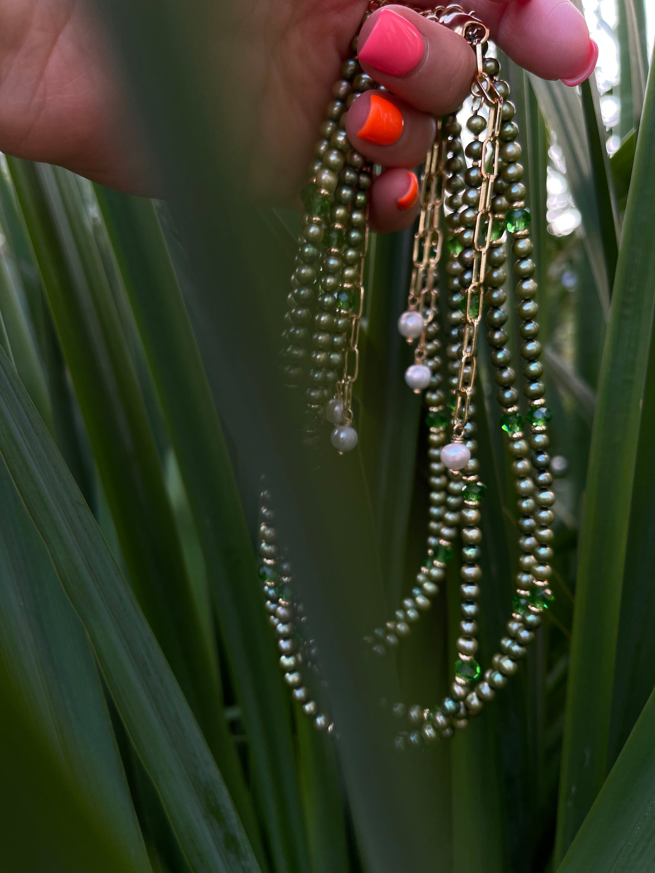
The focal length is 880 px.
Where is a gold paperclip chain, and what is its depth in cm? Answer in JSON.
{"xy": [480, 242], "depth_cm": 16.3}
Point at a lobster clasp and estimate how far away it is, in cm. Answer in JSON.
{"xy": [460, 23], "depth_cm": 16.2}
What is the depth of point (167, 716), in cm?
12.6
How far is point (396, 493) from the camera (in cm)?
17.7
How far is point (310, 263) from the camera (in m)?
0.166
